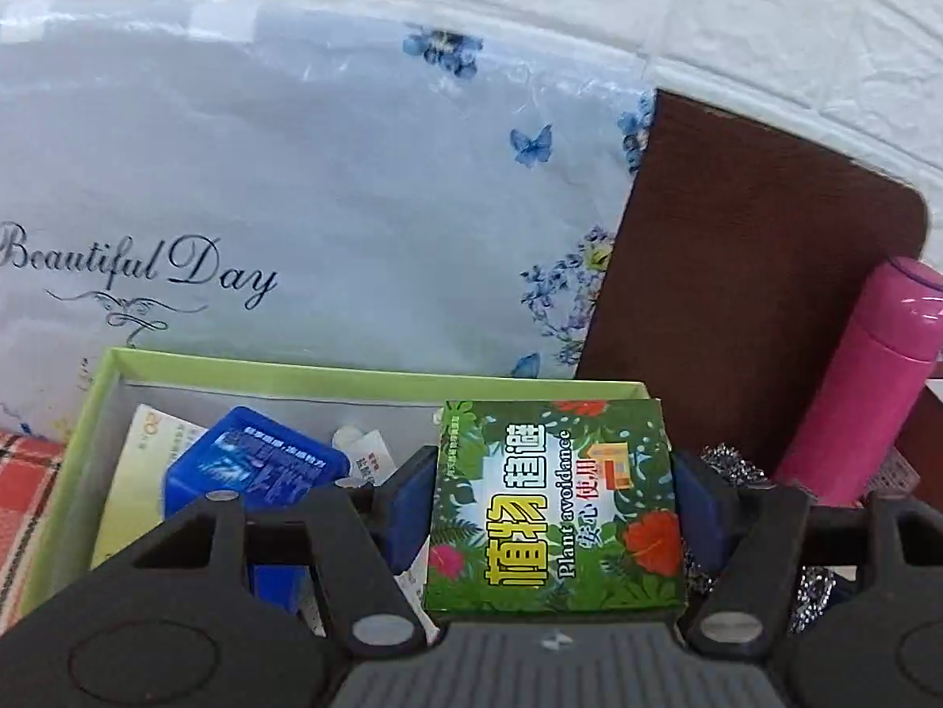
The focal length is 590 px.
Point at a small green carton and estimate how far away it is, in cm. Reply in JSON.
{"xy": [553, 509], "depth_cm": 13.0}
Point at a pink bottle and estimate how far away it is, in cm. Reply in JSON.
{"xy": [901, 326], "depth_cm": 28.8}
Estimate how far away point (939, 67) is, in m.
0.279
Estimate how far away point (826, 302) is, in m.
0.327
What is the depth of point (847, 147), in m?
0.297
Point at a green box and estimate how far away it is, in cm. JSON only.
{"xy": [306, 398], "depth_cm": 26.5}
